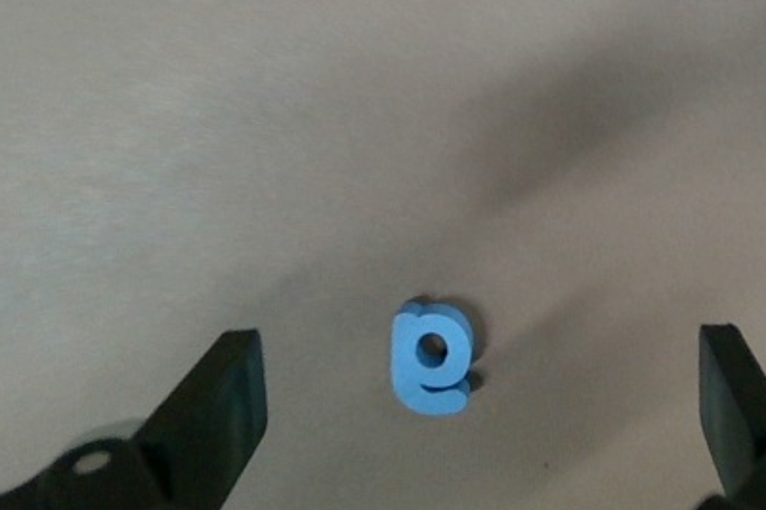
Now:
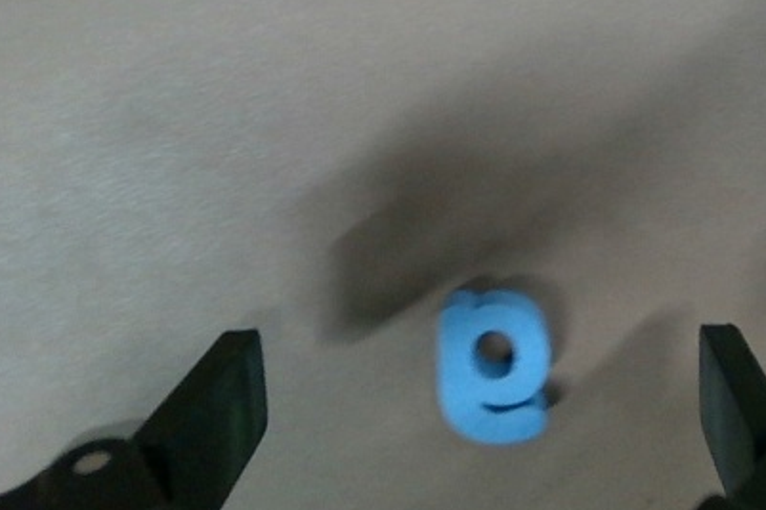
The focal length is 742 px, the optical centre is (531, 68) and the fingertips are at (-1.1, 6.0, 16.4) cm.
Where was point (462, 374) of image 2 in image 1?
[408, 362]
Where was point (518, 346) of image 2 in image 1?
[451, 345]
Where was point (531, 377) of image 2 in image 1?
[460, 367]
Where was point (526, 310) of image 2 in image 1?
[458, 320]
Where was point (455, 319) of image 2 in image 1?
[405, 322]
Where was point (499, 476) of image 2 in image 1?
[432, 439]
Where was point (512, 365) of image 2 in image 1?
[446, 358]
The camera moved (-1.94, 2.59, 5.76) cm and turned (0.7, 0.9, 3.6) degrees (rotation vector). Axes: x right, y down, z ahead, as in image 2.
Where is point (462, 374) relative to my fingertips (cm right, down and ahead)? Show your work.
Same point in image 1: (408, 362)
Lens distortion: small
Without the rotation = (408, 362) rotated by (-0.7, -0.9, -3.6) degrees = (415, 381)
Parallax in x = 415 - 462 = -47 px
Pixels from centre = 415 - 531 = -116 px
Depth = (focal length * move right - pixels from centre * move ahead) / parallax = (742 * (-1.94) - (-116) * 5.76) / (-47) = (-1439.48 - (-668.16)) / (-47) = -771.32 / (-47) = 16.4 cm
Right of the camera = (x - centre x) * depth / focal length = (462 - 531) * 16.4 / 742 = -1.5 cm
Down from the camera = (y - centre y) * depth / focal length = (374 - 68) * 16.4 / 742 = 6.8 cm
From the fingertips = (right, down, depth) - fingertips = (-1.5, 6.8, 16.4) - (-1.1, 6.0, 16.4) = (-0.4, 0.8, 0.0) cm
Between the fingers? yes
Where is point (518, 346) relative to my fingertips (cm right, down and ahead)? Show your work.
Same point in image 1: (451, 345)
Lens distortion: small
Without the rotation = (451, 345) rotated by (-0.7, -0.9, -3.6) degrees = (457, 361)
Parallax in x = 457 - 518 = -61 px
Pixels from centre = 457 - 531 = -74 px
Depth = (focal length * move right - pixels from centre * move ahead) / parallax = (742 * (-1.94) - (-74) * 5.76) / (-61) = (-1439.48 - (-426.24)) / (-61) = -1013.24 / (-61) = 16.6 cm
Right of the camera = (x - centre x) * depth / focal length = (518 - 531) * 16.6 / 742 = -0.3 cm
Down from the camera = (y - centre y) * depth / focal length = (346 - 68) * 16.6 / 742 = 6.2 cm
From the fingertips = (right, down, depth) - fingertips = (-0.3, 6.2, 16.6) - (-1.1, 6.0, 16.4) = (0.8, 0.2, 0.2) cm
Between the fingers? yes
